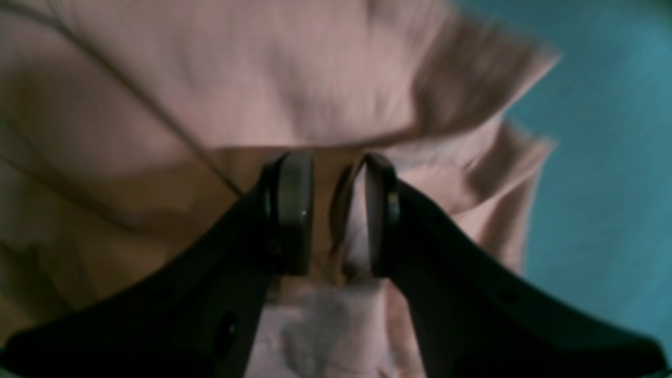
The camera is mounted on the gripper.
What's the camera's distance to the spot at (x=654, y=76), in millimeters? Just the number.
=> 108
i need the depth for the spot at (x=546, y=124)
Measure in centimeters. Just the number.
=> 11.6
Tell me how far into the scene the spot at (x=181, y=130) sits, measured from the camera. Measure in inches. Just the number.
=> 4.8
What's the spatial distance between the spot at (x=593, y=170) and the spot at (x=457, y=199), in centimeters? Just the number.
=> 5.8
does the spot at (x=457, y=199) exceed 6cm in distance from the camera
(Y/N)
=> Y
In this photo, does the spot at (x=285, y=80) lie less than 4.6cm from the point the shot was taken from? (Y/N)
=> N
